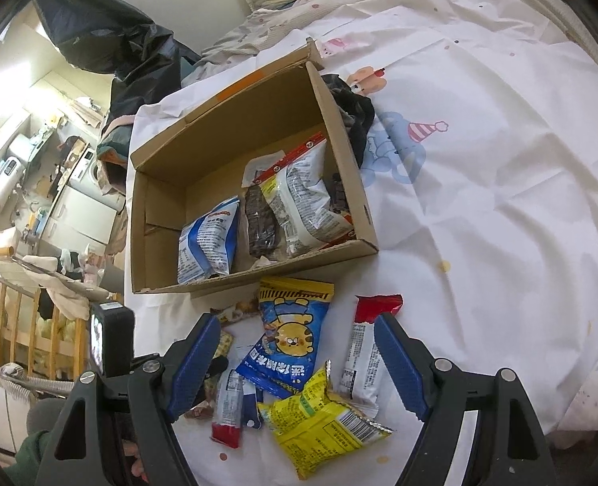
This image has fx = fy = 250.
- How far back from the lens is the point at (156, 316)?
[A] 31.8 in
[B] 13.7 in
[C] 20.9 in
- [B]
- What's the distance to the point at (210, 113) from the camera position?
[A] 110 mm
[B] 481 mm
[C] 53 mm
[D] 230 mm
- [D]
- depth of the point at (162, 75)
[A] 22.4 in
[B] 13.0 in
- [A]
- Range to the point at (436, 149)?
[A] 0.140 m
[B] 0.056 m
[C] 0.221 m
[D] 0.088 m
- [C]
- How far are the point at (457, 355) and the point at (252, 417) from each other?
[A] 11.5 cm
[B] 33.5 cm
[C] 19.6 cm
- [C]
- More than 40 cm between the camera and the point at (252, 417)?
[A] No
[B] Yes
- [A]
